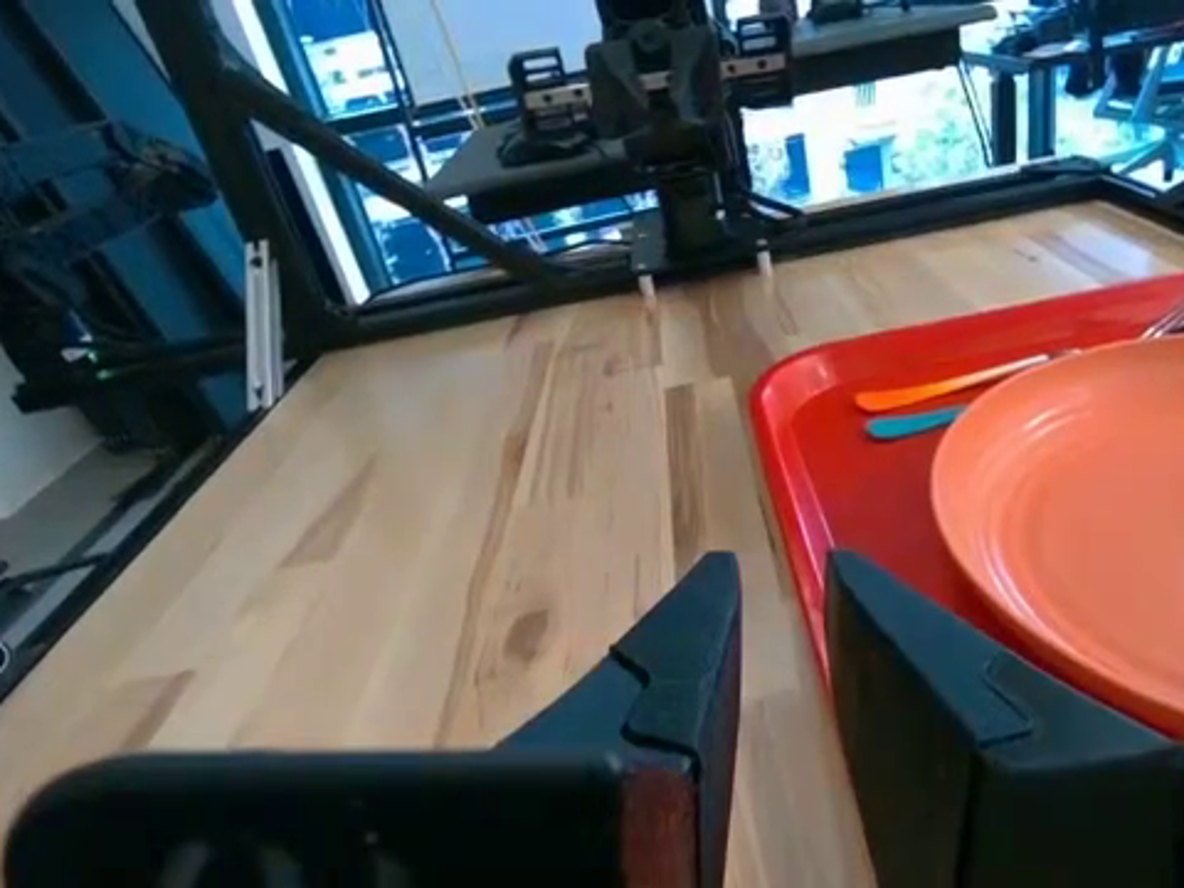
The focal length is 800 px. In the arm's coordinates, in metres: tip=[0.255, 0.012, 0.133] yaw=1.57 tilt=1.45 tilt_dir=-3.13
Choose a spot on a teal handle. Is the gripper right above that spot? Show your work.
Teal handle: at (891, 427)
Where the gripper would land: below the picture
Gap right in the picture ≈ 0.065 m
Gap up in the picture ≈ 0.295 m
Picture right, in the arm's axes = (cos(yaw), sin(yaw)) = (cos(1.57), sin(1.57)) = (0.001, 1.000)
Picture up, in the arm's axes = (-sin(yaw), cos(yaw)) = (-1.000, 0.001)
Move = gap right · picture right + gap up · picture up = 0.065 · (0.001, 1.000) + 0.295 · (-1.000, 0.001) = (-0.295, 0.065) m
Goal = tip + move = (0.255, 0.012) + (-0.295, 0.065) = (-0.040, 0.077) m
Distance to move = √((-0.295)² + 0.065²) = 0.302 m
Lined up (within 0.02 m)? 0.302 ≥ 0.02, so no
